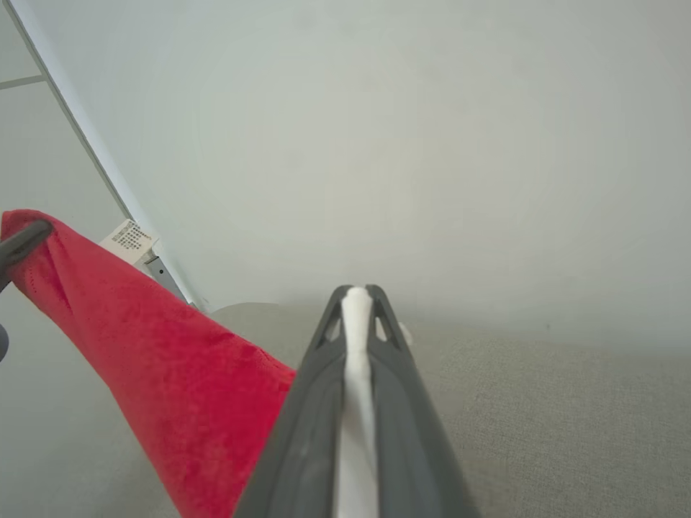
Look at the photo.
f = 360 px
So how far away from us is pixel (124, 203) in this picture? Report lengths in centimetres. Answer: 99.3 centimeters
Is pixel (443, 101) out past 31 centimeters from the camera? Answer: yes
Is the gap between the camera and pixel (156, 318) smaller than 46 centimeters? Answer: yes
Please tell me the depth of pixel (666, 29) as seen from the camera. Report lengths in centimetres. Answer: 28.5 centimeters
